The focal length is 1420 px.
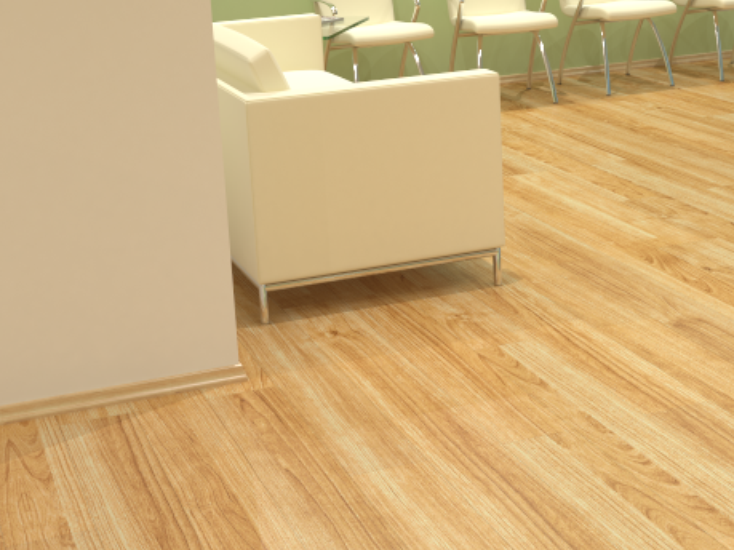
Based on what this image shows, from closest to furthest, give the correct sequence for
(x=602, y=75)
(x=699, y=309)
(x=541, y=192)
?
(x=699, y=309) → (x=541, y=192) → (x=602, y=75)

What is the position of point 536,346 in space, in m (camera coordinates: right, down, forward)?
(0.51, 0.21, 4.30)

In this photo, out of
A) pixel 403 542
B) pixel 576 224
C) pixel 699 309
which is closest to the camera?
pixel 403 542

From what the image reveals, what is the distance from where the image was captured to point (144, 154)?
154 inches

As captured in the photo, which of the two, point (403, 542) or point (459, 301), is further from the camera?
point (459, 301)

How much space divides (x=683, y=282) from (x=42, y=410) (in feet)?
7.09

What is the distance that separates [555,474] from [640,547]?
0.40m

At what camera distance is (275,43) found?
252 inches

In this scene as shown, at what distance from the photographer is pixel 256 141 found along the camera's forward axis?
4.44m

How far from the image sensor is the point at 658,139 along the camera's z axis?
695 cm

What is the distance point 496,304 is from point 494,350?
0.43 meters

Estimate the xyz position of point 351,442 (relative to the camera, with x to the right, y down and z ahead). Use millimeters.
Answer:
(-40, 429, 3715)

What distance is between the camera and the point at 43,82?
12.3ft

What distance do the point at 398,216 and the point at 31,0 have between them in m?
1.49

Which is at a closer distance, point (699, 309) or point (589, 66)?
point (699, 309)

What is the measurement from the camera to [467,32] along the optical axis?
8.10 meters

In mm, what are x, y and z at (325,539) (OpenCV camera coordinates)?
(-92, 586, 3221)

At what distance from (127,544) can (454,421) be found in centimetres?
97

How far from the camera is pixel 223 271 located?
4.07 m

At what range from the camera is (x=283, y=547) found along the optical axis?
3199 millimetres

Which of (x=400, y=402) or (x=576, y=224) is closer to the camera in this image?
(x=400, y=402)

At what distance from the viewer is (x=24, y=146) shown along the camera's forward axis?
149 inches

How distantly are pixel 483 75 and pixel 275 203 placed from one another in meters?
0.81
